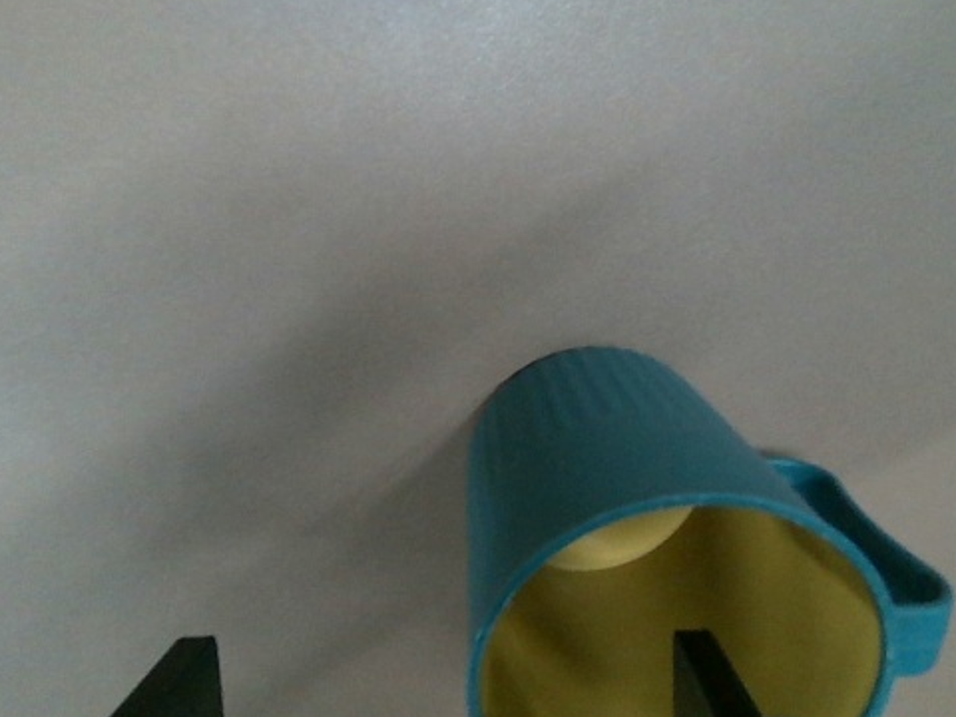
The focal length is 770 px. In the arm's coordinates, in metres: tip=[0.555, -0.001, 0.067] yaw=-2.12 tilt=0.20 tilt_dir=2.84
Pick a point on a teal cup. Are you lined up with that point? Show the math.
Teal cup: at (799, 584)
Going straight down, the gripper lands at: (450, 489)
Error right in the image ≈ 0.084 m
Error up in the image ≈ 0.000 m
Image right, in the arm's axes = (cos(yaw), sin(yaw)) = (cos(-2.12), sin(-2.12)) = (-0.522, -0.853)
Image up, in the arm's axes = (-sin(yaw), cos(yaw)) = (0.853, -0.522)
Move = error right × image right + error up × image up = 0.084 × (-0.522, -0.853) + 0.000 × (0.853, -0.522) = (-0.044, -0.072) m
Goal = tip + move = (0.555, -0.001) + (-0.044, -0.072) = (0.511, -0.073) m
Distance to move = √((-0.044)² + (-0.072)²) = 0.084 m
Lined up (within 0.02 m)? 0.084 ≥ 0.02, so no
